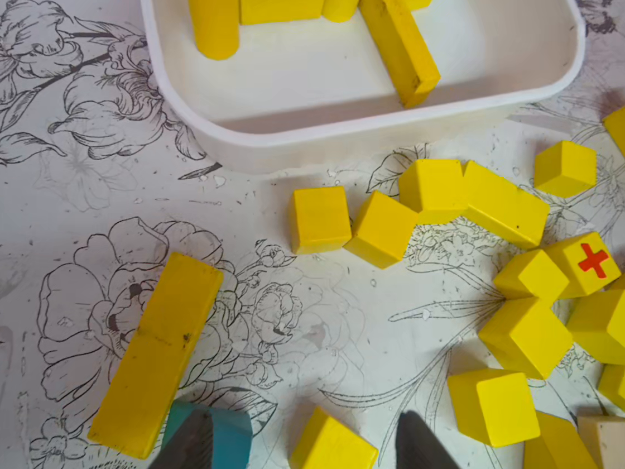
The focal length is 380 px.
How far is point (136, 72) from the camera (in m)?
0.245
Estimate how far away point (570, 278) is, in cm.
22.3
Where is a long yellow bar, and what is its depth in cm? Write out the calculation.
Location: (137, 401)
Edges: (129, 344), (186, 368)
Size in pixels = √((186 - 129)² + (368 - 344)²) = 62 px
True size ≈ 3.0 cm
Depth = focal length × true size / size in pixels = 380 × 3.0 / 62 = 18.4 cm
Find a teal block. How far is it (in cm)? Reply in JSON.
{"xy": [234, 431], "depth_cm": 16.7}
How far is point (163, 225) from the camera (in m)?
0.221
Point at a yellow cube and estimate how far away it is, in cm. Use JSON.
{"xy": [331, 462], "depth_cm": 17.4}
